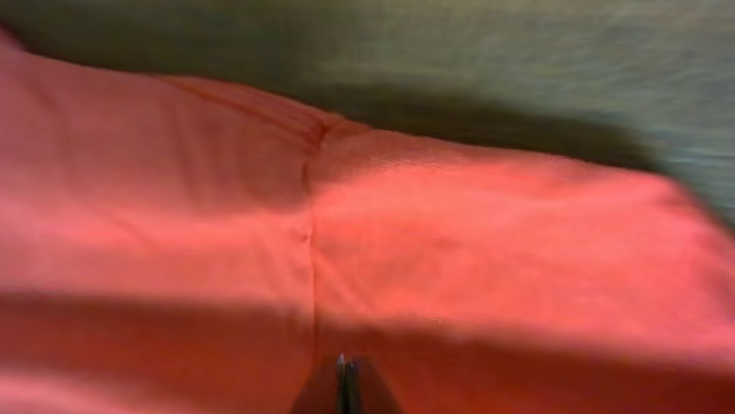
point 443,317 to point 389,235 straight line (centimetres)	3.0
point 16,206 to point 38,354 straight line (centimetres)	5.7
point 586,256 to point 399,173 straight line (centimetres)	5.7
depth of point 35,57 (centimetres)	14.4
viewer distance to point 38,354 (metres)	0.170
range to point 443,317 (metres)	0.146
